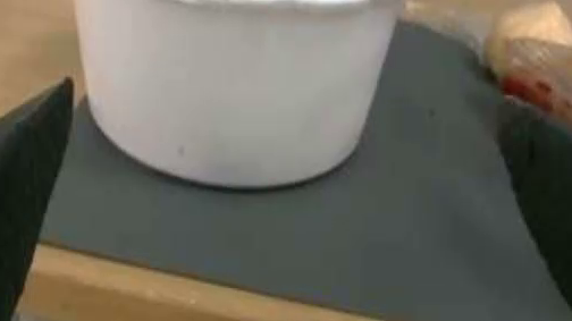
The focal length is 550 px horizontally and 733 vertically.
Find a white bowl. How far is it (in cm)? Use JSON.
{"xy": [235, 18], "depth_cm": 26.2}
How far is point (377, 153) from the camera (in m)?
0.362
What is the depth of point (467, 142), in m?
0.389
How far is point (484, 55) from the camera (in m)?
0.492
